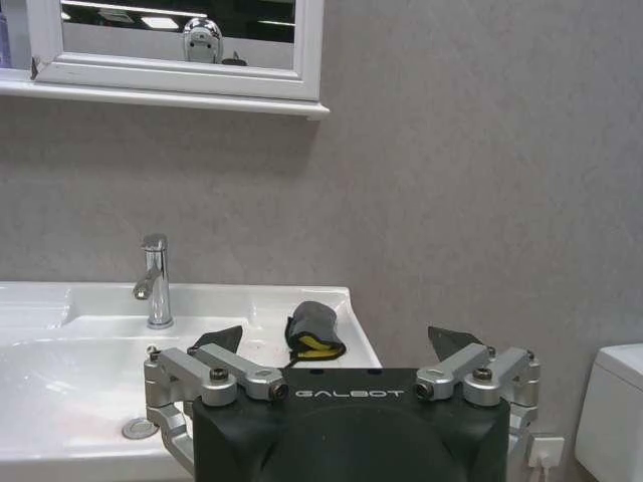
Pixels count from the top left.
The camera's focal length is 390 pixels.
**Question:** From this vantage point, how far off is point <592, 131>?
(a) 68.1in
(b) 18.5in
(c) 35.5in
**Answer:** (c) 35.5in

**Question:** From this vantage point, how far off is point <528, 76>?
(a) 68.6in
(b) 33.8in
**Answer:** (b) 33.8in

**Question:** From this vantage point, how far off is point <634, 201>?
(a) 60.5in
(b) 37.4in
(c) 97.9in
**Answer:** (b) 37.4in

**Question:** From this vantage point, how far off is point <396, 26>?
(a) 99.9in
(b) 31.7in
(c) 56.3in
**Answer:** (b) 31.7in

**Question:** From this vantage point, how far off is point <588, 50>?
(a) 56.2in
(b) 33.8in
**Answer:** (b) 33.8in

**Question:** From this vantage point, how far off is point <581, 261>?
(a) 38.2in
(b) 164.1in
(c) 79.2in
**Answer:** (a) 38.2in

